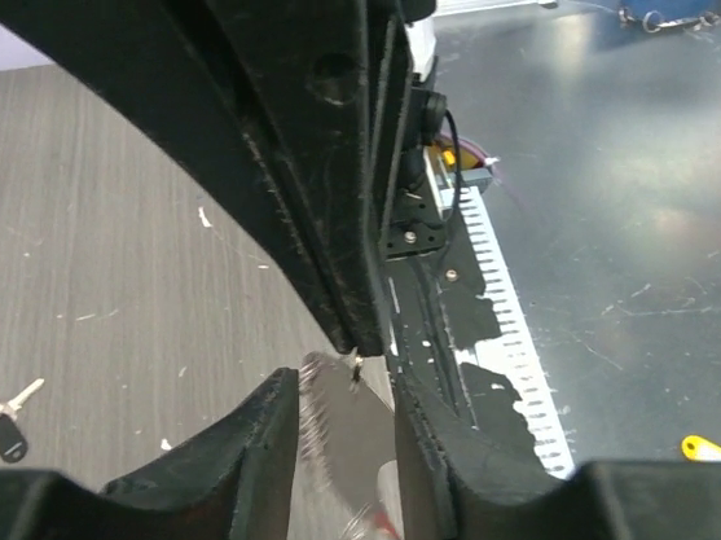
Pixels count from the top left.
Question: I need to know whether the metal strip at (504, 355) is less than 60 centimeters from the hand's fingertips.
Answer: Yep.

